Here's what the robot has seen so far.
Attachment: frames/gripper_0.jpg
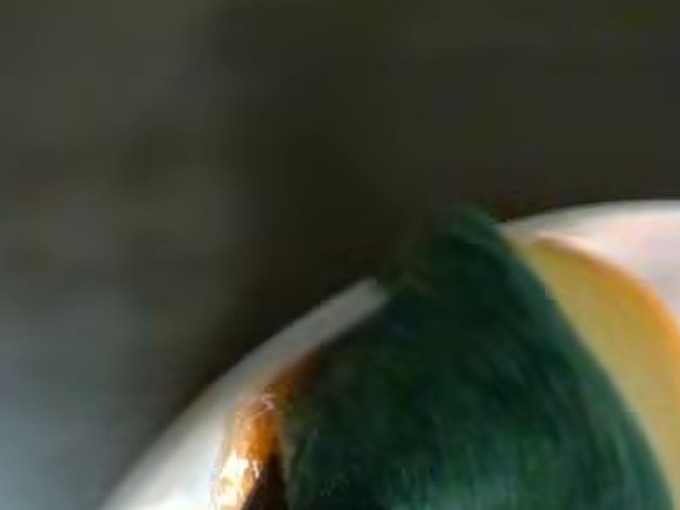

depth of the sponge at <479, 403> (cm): 10.0
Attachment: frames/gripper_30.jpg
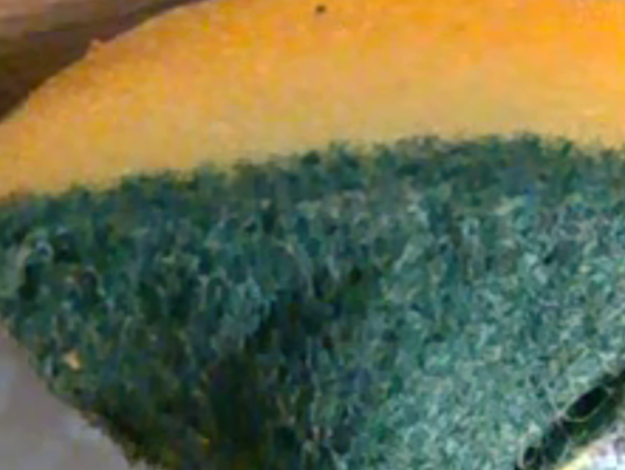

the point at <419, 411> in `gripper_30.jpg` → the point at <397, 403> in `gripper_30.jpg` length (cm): 0.2
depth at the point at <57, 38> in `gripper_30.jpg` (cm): 16.9
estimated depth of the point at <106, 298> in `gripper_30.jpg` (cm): 6.4
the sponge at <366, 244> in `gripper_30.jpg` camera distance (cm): 6.1
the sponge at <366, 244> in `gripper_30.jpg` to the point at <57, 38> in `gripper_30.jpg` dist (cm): 12.4
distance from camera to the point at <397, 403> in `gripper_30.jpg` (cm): 6.4
